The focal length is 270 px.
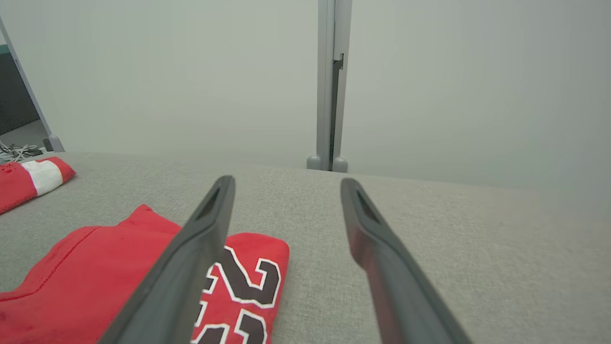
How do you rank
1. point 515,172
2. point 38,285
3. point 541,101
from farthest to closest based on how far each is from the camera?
point 515,172
point 541,101
point 38,285

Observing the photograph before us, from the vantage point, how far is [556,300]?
232 mm

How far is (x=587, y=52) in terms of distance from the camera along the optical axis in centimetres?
49.5

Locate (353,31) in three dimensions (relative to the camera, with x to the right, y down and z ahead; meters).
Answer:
(0.100, -0.292, 0.560)

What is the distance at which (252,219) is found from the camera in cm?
31.5

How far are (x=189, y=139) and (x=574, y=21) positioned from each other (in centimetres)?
90.7

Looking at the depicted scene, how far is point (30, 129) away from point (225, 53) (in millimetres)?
1823

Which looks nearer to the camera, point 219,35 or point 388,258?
point 388,258

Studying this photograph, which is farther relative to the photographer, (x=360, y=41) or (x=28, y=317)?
(x=360, y=41)

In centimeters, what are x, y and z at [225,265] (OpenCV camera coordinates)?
(-6.3, 7.4, 21.0)

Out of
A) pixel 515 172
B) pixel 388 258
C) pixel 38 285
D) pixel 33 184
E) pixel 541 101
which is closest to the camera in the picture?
pixel 388 258

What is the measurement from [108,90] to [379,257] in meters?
0.96

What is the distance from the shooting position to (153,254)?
0.741 feet

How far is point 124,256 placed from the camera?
22.5cm

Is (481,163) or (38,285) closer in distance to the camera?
(38,285)

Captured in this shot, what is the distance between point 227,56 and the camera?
0.64m

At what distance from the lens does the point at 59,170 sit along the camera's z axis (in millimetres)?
388

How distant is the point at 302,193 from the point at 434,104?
41.1cm

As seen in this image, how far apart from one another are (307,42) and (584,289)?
58.0cm

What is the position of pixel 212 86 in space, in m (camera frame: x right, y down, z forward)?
(-0.242, -0.224, 0.686)

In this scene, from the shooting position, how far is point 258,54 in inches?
24.50

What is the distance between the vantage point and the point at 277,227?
30.4 centimetres

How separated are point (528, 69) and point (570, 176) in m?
0.28
